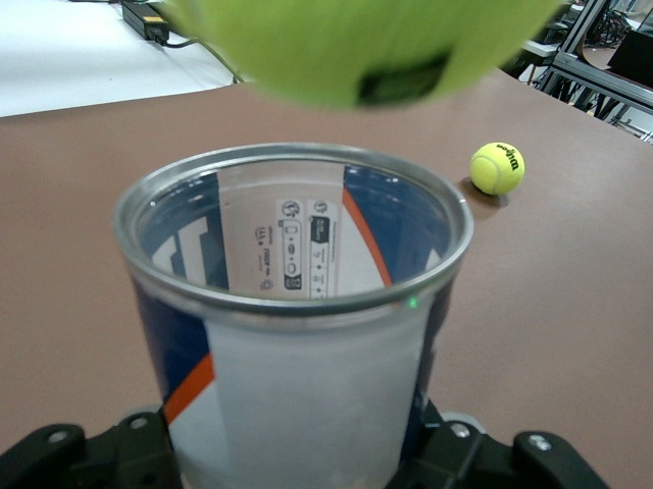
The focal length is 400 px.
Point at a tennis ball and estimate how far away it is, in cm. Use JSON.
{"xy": [497, 168], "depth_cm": 48.9}
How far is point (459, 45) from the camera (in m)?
0.107
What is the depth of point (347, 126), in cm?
58.8
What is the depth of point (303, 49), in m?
0.102
